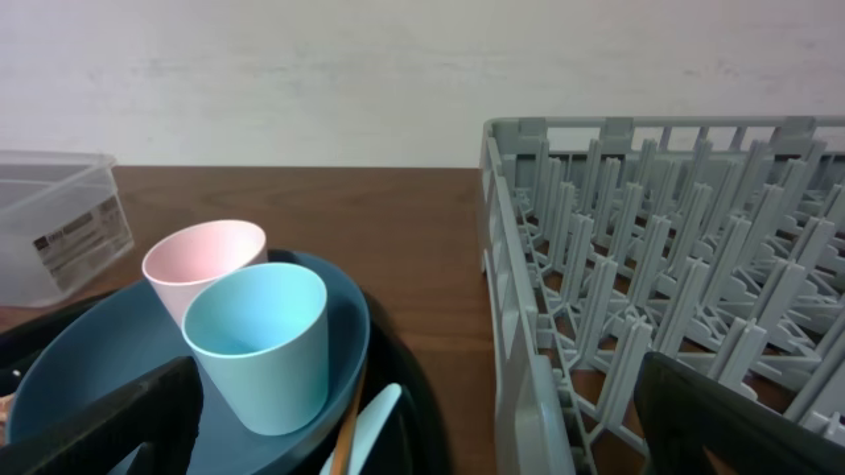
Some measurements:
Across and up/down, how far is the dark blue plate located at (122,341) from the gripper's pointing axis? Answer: It's 208 mm left and 118 mm down.
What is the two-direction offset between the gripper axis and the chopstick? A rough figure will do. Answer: Shift 40 mm left and 125 mm down.
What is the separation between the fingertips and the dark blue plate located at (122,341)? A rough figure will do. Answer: The dark blue plate is 290 mm away.
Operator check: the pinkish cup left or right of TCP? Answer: Pretty sure it's left.
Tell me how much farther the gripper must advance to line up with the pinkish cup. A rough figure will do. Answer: 203 mm or so.
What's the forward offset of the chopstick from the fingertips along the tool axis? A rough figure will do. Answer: Looks like 98 mm.
